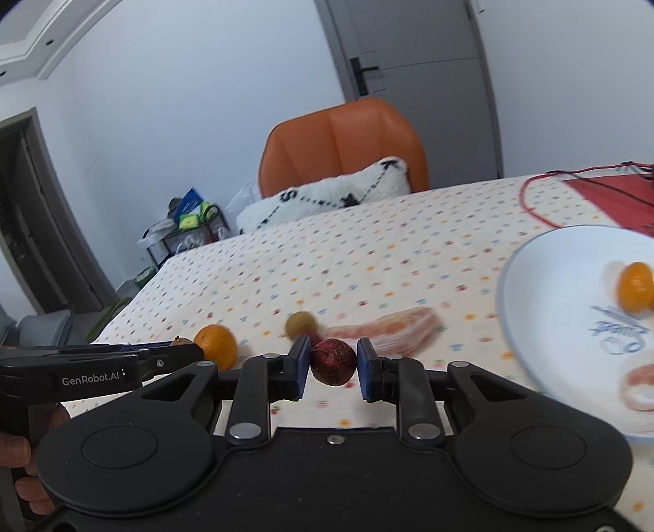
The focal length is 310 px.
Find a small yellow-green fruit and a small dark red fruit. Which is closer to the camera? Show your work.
Small yellow-green fruit: at (301, 322), depth ≈ 24.2 cm
Small dark red fruit: at (332, 357), depth ≈ 11.9 cm
Compare the depths: 11.9 < 24.2
Closer to the camera: small dark red fruit
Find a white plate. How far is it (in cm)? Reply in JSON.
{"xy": [564, 324], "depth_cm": 17.4}
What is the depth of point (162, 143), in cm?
172.1
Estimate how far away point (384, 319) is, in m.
0.226
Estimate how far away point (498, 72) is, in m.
1.238
